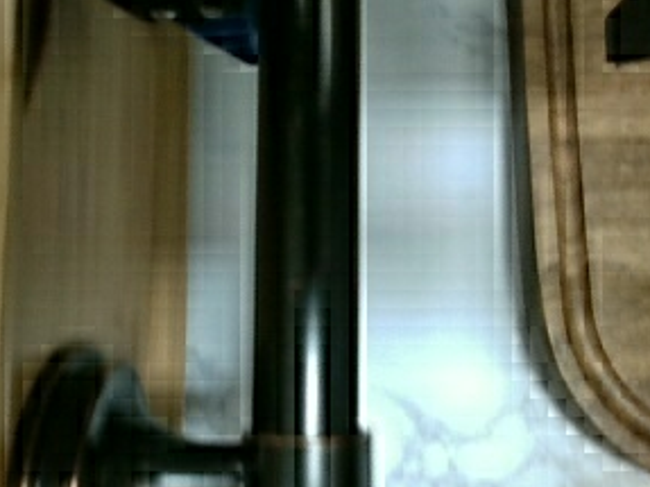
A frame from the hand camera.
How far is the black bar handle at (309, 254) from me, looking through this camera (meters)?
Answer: Roughly 0.134 m.
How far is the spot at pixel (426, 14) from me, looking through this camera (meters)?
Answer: Roughly 0.233 m.
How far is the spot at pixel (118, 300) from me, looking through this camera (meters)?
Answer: Roughly 0.159 m.
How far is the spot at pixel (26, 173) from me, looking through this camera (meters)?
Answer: Roughly 0.105 m.
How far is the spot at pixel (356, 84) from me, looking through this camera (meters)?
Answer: Roughly 0.143 m.
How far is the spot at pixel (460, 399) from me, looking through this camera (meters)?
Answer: Roughly 0.219 m.
